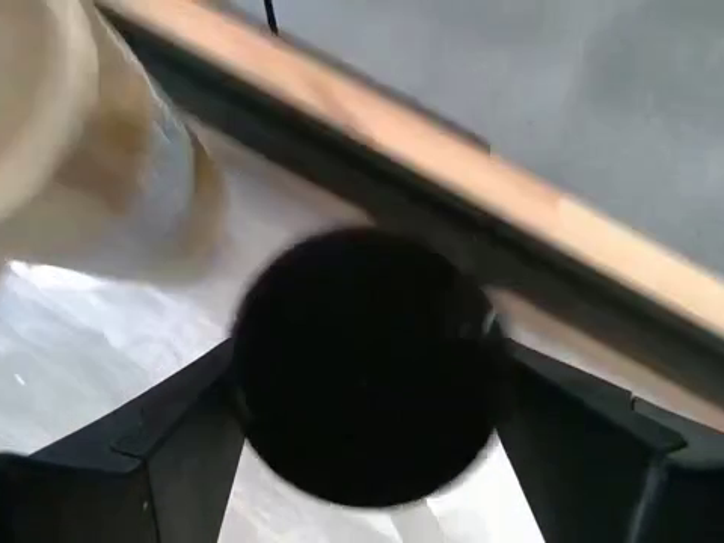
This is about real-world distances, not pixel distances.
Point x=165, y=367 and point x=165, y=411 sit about 0.13 meters from each other.
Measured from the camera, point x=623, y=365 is 0.19 meters away.
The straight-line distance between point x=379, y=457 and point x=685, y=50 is 1.38 meters.
